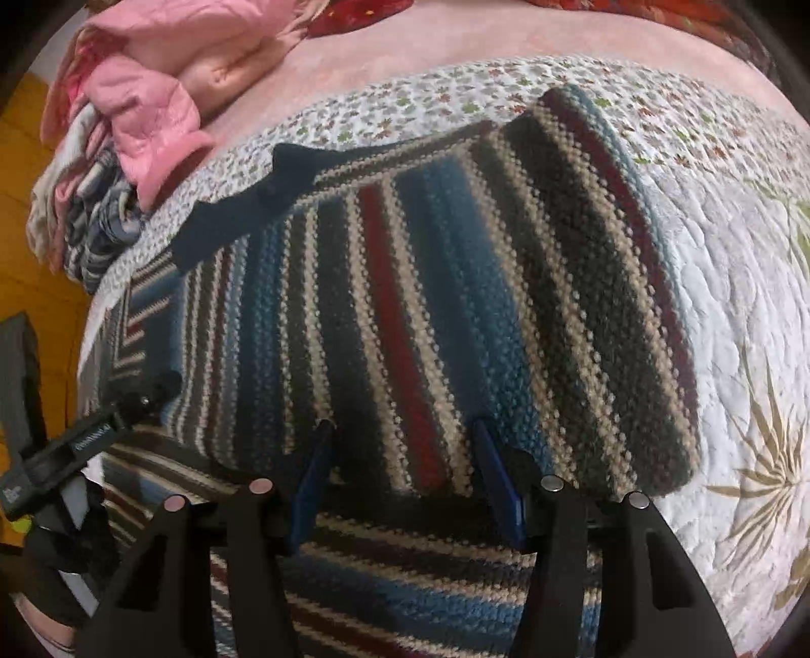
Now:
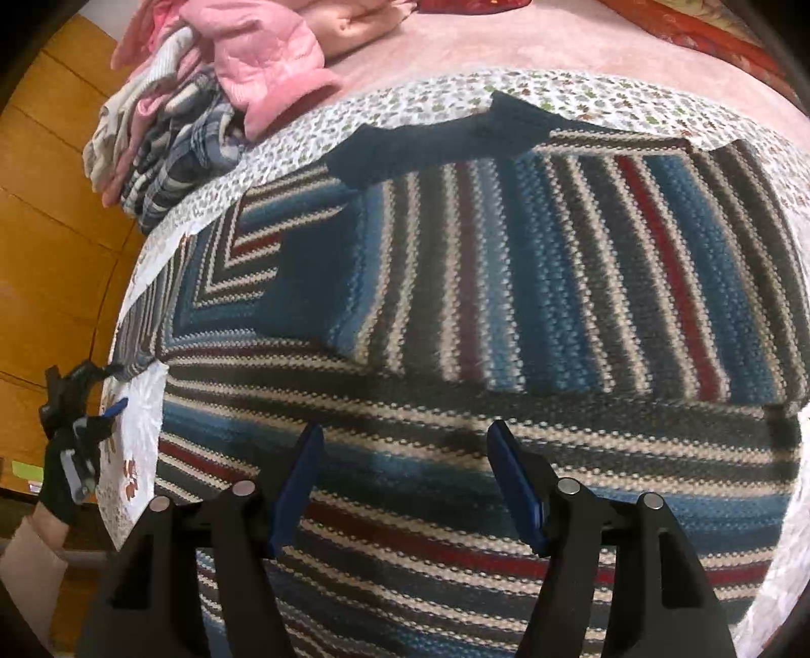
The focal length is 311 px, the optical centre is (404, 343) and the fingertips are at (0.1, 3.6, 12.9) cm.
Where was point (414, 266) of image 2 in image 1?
[194, 357]
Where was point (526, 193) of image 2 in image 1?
[261, 271]
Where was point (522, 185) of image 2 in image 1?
[260, 262]
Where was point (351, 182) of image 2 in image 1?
[181, 268]
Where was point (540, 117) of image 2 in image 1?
[313, 161]
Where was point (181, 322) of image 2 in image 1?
[102, 394]
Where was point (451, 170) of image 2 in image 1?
[220, 257]
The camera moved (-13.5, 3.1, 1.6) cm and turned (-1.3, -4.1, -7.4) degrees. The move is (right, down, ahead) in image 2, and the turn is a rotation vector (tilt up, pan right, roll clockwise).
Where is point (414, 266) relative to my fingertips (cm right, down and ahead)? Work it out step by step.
Same point in image 1: (194, 357)
Lens distortion: too large to triangulate
Depth by eye ≈ 16.9 cm
Right of the camera = (x - centre x) · depth / focal length = (414 - 404) · 16.9 / 311 = 0.5 cm
Down from the camera = (y - centre y) · depth / focal length = (266 - 343) · 16.9 / 311 = -4.2 cm
Offset = (right, down, depth) - fingertips = (0.5, -4.2, 16.9) - (0.1, 3.6, 12.9) = (0.4, -7.8, 4.0) cm
Between the fingers? no
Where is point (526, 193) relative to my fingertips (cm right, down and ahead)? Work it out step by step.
Same point in image 1: (261, 271)
Lens distortion: too large to triangulate
Depth by eye ≈ 15.3 cm
Right of the camera ≈ 7.0 cm
Down from the camera ≈ -8.6 cm
Offset = (right, down, depth) - fingertips = (7.0, -8.6, 15.3) - (0.1, 3.6, 12.9) = (6.9, -12.2, 2.4) cm
Between the fingers? no
